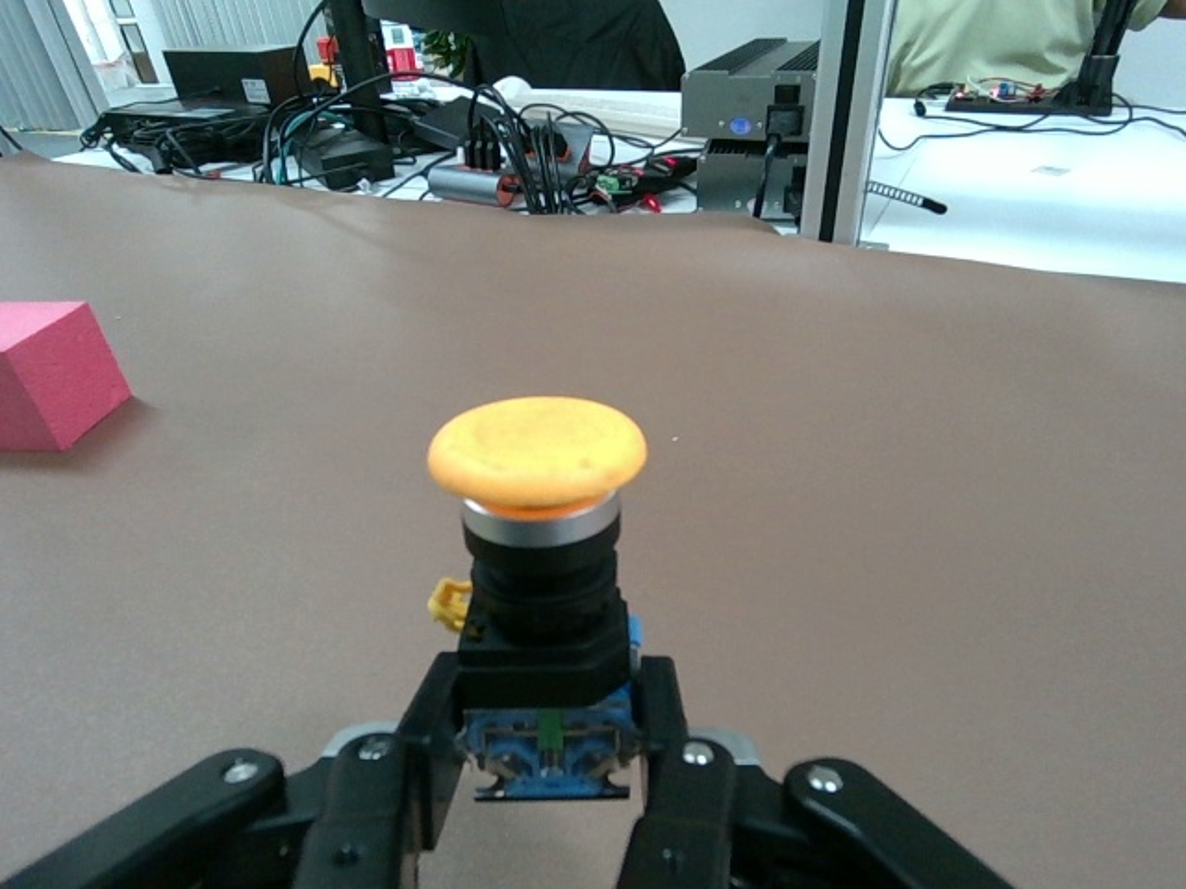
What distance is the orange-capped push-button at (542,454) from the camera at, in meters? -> 0.117 meters.
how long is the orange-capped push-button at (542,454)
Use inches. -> 1.4 inches.
